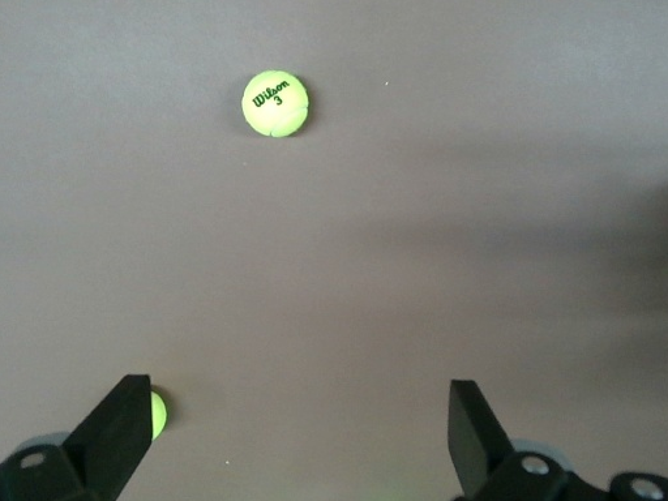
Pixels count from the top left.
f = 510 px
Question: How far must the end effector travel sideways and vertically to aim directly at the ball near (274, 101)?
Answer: 49 millimeters left; 148 millimeters up

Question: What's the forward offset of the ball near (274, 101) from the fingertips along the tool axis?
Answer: 356 millimeters

